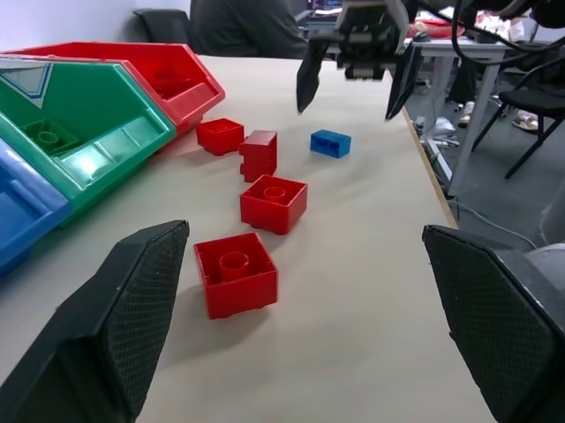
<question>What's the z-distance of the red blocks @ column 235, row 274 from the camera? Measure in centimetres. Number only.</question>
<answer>14.7</answer>
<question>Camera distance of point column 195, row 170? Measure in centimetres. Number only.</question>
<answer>28.0</answer>
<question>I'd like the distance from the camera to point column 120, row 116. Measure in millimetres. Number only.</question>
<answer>267</answer>
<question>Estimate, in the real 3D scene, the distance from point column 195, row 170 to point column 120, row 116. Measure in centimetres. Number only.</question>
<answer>7.0</answer>
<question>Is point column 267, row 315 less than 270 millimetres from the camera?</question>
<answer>yep</answer>
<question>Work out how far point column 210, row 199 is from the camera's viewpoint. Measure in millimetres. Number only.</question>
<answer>240</answer>
